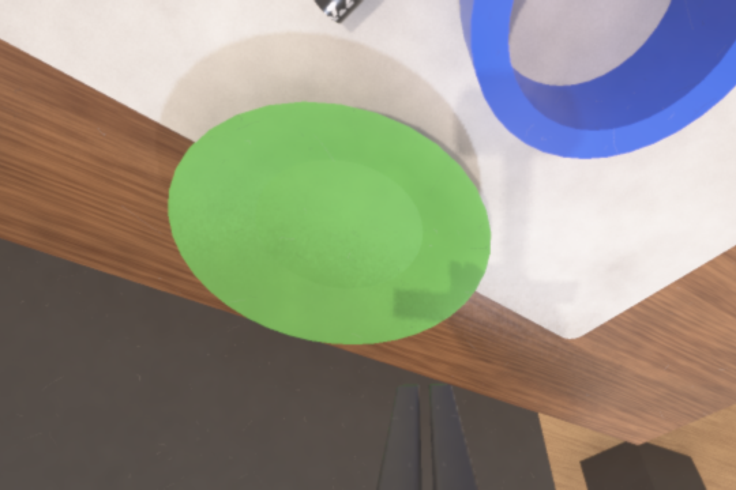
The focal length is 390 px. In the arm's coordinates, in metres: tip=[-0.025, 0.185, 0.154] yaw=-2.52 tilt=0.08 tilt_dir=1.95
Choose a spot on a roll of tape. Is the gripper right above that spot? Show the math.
Roll of tape: at (630, 91)
Going straight down, the gripper lands at: (421, 178)
Gap right in the picture ≈ 0.087 m
Gap up in the picture ≈ 0.048 m
Picture right, in the arm's axes = (cos(yaw), sin(yaw)) = (cos(-2.52), sin(-2.52)) = (-0.813, -0.582)
Picture up, in the arm's axes = (-sin(yaw), cos(yaw)) = (0.582, -0.813)
Move = gap right × picture right + gap up × picture up = 0.087 × (-0.813, -0.582) + 0.048 × (0.582, -0.813) = (-0.043, -0.090) m
New position = tip + move = (-0.025, 0.185) + (-0.043, -0.090) = (-0.068, 0.095) m
Distance to move = √((-0.043)² + (-0.090)²) = 0.100 m
Lined up (within 0.02 m)? 0.100 ≥ 0.02, so no
